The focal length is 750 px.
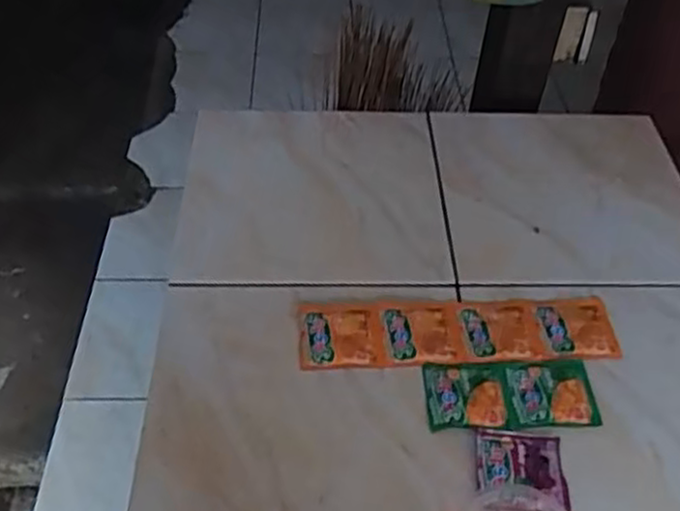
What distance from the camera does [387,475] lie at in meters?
0.632

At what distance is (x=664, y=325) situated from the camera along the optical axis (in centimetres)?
75.0

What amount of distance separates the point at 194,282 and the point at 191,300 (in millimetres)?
29

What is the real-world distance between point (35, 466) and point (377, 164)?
0.992 m

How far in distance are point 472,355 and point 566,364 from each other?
0.088m

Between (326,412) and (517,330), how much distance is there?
0.676ft

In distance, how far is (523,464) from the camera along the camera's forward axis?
641mm

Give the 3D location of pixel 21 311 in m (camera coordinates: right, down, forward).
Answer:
(-0.680, 0.119, 1.627)

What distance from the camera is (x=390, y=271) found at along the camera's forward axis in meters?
0.781

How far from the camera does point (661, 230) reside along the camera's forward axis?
82.0 centimetres

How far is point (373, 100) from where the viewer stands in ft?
3.270

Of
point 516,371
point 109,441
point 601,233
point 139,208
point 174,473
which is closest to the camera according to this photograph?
point 174,473

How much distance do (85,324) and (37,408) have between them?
0.184 meters

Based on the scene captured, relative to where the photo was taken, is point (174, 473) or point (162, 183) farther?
point (162, 183)

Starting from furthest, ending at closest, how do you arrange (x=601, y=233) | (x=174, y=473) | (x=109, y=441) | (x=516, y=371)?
(x=109, y=441), (x=601, y=233), (x=516, y=371), (x=174, y=473)

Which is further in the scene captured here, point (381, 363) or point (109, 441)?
point (109, 441)

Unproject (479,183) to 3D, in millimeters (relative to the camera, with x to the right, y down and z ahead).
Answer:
(162, -84, 864)

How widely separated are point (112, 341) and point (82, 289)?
0.740 feet

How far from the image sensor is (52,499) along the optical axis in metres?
1.258

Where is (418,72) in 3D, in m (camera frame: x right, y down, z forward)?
(0.101, -0.235, 0.955)

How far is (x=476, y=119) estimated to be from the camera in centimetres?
95.7

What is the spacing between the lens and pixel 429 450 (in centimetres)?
64.8

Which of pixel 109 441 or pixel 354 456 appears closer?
pixel 354 456
